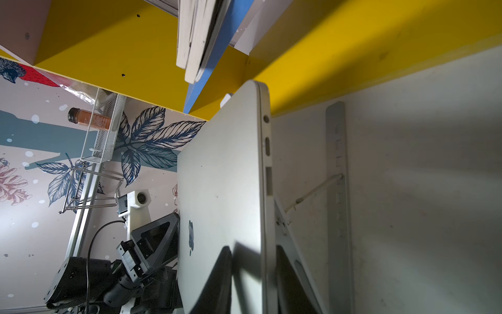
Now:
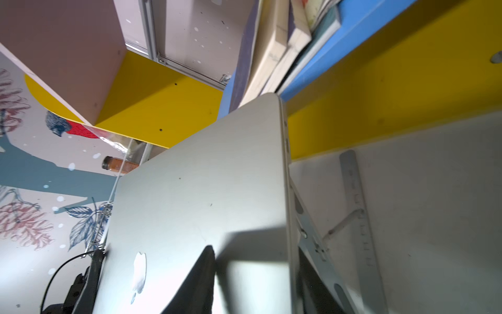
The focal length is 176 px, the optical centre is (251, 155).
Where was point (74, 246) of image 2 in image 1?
[55, 202]
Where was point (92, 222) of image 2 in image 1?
[70, 179]
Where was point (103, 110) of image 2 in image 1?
[42, 44]
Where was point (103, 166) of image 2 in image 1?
[70, 119]
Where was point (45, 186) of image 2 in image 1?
[9, 140]
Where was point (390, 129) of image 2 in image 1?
[393, 70]
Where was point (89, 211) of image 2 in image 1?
[65, 167]
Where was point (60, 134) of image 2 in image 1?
[13, 80]
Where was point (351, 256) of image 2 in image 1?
[324, 224]
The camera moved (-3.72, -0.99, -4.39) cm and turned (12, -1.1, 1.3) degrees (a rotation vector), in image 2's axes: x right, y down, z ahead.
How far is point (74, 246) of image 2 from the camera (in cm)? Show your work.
Match in image 1: (55, 202)
Lens distortion: small, but non-square pixels can throw off triangulation
Depth by eye ≈ 58.9 cm
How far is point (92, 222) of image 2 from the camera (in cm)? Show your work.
Match in image 1: (70, 179)
Lens distortion: small
Without the rotation = (70, 179) rotated by (-12, 1.1, -1.3) degrees = (68, 222)
Parallax in x = 68 - 92 = -24 px
Pixels from centre = 68 - 251 = -183 px
Depth = (focal length · move right - pixels from centre · move ahead) / parallax = (176 · (-3.72) - (-183) · (-4.39)) / (-24) = (-654.72 - 803.37) / (-24) = -1458.09 / (-24) = 60.8 cm
